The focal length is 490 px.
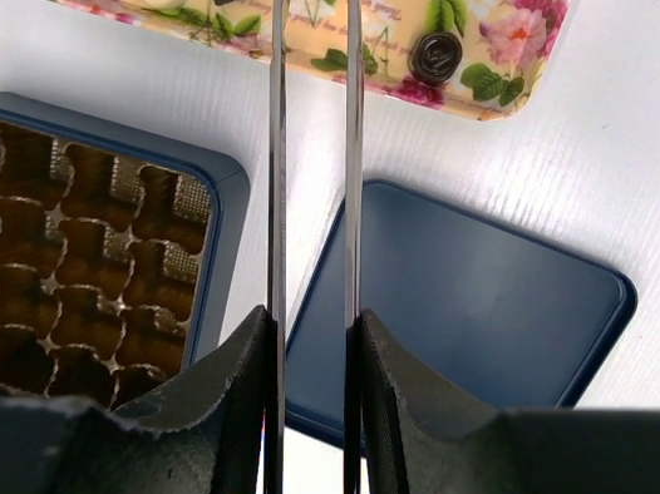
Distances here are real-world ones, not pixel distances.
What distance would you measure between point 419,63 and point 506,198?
0.093m

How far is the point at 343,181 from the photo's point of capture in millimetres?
297

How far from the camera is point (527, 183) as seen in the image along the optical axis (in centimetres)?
28.5

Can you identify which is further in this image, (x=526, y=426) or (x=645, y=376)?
(x=645, y=376)

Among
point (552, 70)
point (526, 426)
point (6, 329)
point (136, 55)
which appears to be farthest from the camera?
point (6, 329)

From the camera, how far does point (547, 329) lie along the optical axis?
1.009 ft

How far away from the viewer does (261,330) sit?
4.69 inches

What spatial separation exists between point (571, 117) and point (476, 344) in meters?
0.146

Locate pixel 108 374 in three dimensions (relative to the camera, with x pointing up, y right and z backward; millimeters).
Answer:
(-88, -153, -333)

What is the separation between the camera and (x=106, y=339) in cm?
31.6

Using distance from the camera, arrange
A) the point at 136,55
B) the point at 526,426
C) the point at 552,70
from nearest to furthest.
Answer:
1. the point at 526,426
2. the point at 552,70
3. the point at 136,55

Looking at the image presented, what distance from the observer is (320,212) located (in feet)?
0.998

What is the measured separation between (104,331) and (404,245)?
0.672 ft

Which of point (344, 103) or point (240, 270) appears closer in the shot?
point (344, 103)

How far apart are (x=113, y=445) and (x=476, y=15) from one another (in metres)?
0.278

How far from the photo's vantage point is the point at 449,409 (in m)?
0.075

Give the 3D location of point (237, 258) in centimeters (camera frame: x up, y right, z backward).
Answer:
(-0.8, -6.0, -32.1)

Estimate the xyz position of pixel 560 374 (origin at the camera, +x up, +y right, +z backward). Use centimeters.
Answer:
(-8.2, 14.9, -31.5)

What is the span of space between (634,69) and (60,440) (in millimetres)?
310

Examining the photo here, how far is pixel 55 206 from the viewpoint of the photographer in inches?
10.81

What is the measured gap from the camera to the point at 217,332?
1.076 feet

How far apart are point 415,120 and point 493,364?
0.536ft

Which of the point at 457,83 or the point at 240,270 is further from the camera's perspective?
the point at 240,270
